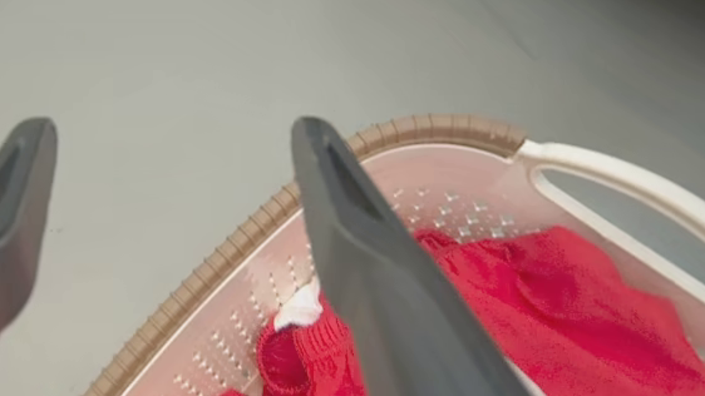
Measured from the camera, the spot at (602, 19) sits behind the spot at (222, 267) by twenty-four centimetres.
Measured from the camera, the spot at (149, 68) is forty-six centimetres away.
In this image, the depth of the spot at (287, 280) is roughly thirty-two centimetres.
